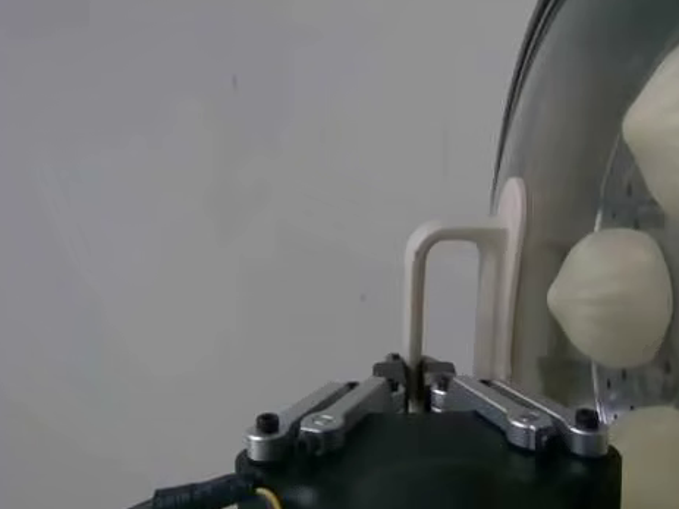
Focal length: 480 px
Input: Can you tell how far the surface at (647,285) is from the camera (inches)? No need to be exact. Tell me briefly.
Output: Roughly 9 inches from the viewpoint.
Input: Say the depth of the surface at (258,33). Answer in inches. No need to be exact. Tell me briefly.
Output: Close to 19 inches.
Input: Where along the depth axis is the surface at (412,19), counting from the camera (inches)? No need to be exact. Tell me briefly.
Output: Somewhere near 18 inches.
